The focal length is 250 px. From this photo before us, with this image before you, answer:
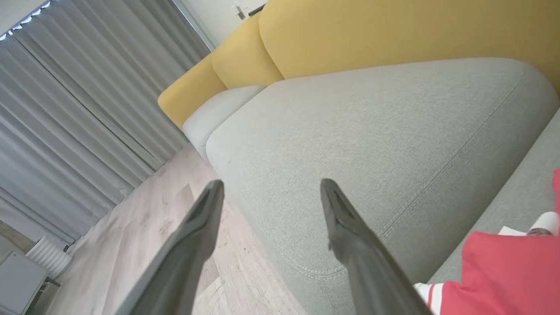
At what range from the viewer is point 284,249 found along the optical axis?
0.412m

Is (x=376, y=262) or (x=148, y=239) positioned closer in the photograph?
(x=376, y=262)

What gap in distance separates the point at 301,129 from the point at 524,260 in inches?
19.70

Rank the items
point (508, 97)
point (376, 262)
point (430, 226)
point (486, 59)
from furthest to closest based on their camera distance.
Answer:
point (486, 59) > point (508, 97) > point (430, 226) > point (376, 262)

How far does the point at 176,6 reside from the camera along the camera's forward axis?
2823 mm

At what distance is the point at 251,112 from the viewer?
3.410ft

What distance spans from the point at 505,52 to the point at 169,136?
124.80 inches

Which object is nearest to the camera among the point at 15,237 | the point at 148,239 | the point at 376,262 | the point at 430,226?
the point at 376,262

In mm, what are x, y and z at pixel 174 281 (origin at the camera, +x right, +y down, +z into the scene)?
(-27, 32, 61)

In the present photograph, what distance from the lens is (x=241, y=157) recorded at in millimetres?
756

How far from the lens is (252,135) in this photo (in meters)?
0.817

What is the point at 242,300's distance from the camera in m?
0.795

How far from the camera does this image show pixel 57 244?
268.2cm

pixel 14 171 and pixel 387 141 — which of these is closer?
pixel 387 141

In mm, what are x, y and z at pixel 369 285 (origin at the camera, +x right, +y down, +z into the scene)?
(24, 34, 65)

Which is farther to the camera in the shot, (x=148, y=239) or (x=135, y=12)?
(x=135, y=12)

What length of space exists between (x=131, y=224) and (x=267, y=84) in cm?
167.6

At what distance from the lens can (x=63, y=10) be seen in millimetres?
2382

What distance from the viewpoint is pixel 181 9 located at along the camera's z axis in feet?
9.079

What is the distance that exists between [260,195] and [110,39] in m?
3.085

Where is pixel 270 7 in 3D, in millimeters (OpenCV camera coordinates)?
(-43, -672, 1113)

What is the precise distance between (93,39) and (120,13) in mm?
417

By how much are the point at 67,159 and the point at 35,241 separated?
908mm
